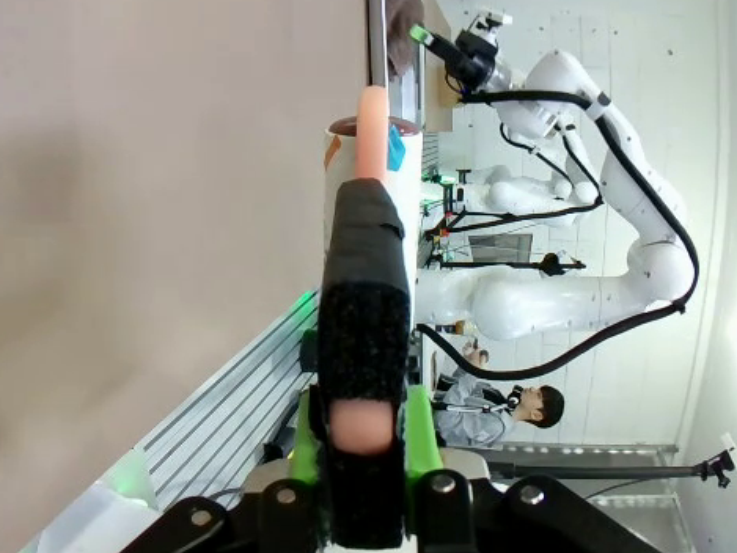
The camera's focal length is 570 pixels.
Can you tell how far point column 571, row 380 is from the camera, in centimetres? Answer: 446.5
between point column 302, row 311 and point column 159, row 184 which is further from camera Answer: point column 302, row 311
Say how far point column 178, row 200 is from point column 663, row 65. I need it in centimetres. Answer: 444.0
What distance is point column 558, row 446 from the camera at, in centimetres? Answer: 459.6
